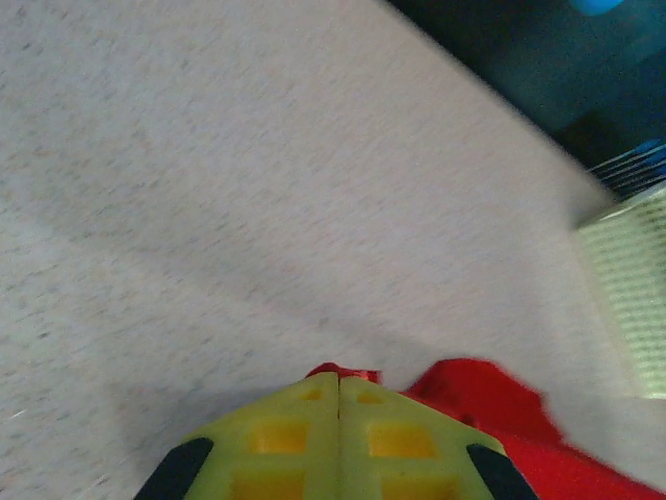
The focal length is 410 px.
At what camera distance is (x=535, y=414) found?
426 mm

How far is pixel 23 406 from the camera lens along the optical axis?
21.2 cm

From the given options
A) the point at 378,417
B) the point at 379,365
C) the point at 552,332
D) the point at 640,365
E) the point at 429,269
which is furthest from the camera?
the point at 640,365

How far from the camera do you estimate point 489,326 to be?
17.26 inches

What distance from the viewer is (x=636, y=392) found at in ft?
1.905

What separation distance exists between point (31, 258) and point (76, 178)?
2.23 inches

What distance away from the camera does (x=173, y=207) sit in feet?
0.932

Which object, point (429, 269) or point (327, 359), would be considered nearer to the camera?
point (327, 359)

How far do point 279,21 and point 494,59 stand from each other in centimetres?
32.9

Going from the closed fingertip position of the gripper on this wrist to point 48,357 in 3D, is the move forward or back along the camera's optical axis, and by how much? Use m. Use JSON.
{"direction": "forward", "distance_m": 0.130}

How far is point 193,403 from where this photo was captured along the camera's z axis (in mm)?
257

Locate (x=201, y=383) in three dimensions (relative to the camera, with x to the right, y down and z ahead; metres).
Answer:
(-0.086, 0.088, 0.264)

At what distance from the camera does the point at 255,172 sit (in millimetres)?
329

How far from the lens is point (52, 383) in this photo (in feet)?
0.724

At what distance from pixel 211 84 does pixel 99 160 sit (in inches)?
4.44

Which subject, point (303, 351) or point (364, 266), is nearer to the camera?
point (303, 351)

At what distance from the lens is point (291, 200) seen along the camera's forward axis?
0.341 meters

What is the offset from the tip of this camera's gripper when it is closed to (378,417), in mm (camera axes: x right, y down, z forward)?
(7, -4, -21)

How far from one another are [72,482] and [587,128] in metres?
0.753

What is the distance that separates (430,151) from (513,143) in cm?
18.9

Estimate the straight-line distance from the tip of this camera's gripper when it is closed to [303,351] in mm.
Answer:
222

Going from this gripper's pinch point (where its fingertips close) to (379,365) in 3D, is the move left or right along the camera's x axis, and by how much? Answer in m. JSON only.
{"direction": "right", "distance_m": 0.038}

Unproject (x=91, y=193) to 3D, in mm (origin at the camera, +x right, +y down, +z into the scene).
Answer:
(-155, -36, 257)

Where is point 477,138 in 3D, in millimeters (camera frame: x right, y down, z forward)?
(188, -145, 527)

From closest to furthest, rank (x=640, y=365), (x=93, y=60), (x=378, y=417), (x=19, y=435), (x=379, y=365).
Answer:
(x=378, y=417) < (x=19, y=435) < (x=93, y=60) < (x=379, y=365) < (x=640, y=365)

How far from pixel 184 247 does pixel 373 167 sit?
0.206m
